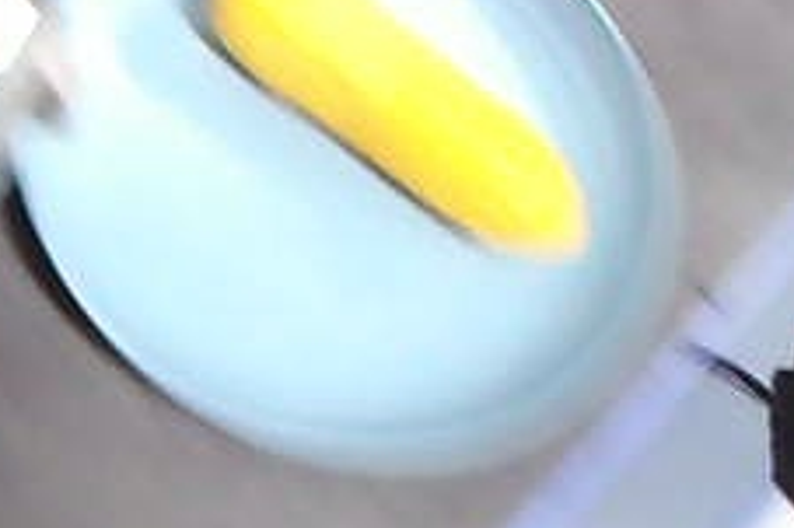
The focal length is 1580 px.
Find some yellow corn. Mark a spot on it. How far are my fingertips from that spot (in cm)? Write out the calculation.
Where the fingertips would meet: pixel (252, 385), depth: about 13.3 cm
Yellow corn: pixel (292, 12), depth: about 46.0 cm
Forward = object depth - fingertip depth = 46.0 - 13.3 = 32.7 cm
Right of the fingertips: about 1.1 cm
Down from the fingertips: about -4.2 cm
Distance = sqrt(forward^2 + right^2 + down^2) = sqrt(32.7^2 + 1.1^2 + (-4.2)^2) = 33.0 cm
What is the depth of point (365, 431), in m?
0.430
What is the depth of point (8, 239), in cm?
44.2
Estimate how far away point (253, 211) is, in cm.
45.6
